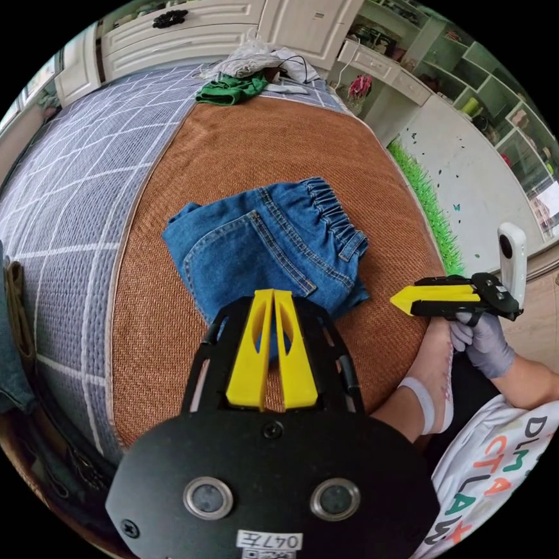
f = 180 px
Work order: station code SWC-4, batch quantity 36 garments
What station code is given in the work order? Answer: The station code is SWC-4.
the depth at the brown woven mat at (x=254, y=145) in inches? Roughly is fine. Answer: 20 inches.
How far is the surface at (x=249, y=225) from me, looking through this camera in inches? Roughly is fine. Answer: 13 inches.
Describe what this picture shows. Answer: A black and yellow gripper is held over folded blue denim on a brown mat, while a person wearing a grey glove sits to the right near a second gripper.
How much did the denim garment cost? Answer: Can't tell from the photo.
Depth reading at the surface at (x=392, y=311) in inches? Roughly is fine. Answer: 15 inches.
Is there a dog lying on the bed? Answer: No, there isn't.
Would you say the surface at (x=198, y=199) or the surface at (x=376, y=190) is farther from the camera? Answer: The surface at (x=376, y=190).
